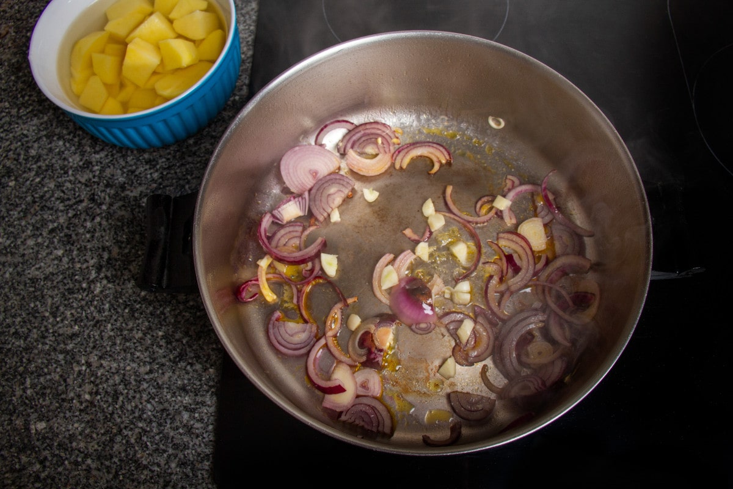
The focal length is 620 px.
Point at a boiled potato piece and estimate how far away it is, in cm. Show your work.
Location: (182, 79)
Edges: (157, 92), (211, 63)
Apparent size = sqrt((211 - 157)**2 + (92 - 63)**2) = 61 px
True size ~ 3.8 cm
Distance = focal length * true size / apparent size = 620 * 3.8 / 61 = 38.6 cm
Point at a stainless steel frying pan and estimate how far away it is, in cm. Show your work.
Location: (366, 230)
Edges: (193, 241), (637, 175)
Apparent size = sqrt((637 - 193)**2 + (241 - 175)**2) = 449 px
True size ~ 29.3 cm
Distance = focal length * true size / apparent size = 620 * 29.3 / 449 = 40.5 cm
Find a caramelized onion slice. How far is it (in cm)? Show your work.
Location: (306, 166)
Edges: (282, 176), (336, 154)
Apparent size = sqrt((336 - 282)**2 + (176 - 154)**2) = 58 px
True size ~ 4.0 cm
Distance = focal length * true size / apparent size = 620 * 4.0 / 58 = 42.8 cm
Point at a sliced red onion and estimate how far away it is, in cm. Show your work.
Location: (334, 331)
Edges: (336, 304), (338, 360)
Apparent size = sqrt((338 - 336)**2 + (360 - 304)**2) = 56 px
True size ~ 3.6 cm
Distance = focal length * true size / apparent size = 620 * 3.6 / 56 = 39.9 cm
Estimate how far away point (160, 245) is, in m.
0.358
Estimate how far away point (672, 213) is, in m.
0.386
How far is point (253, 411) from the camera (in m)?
0.367
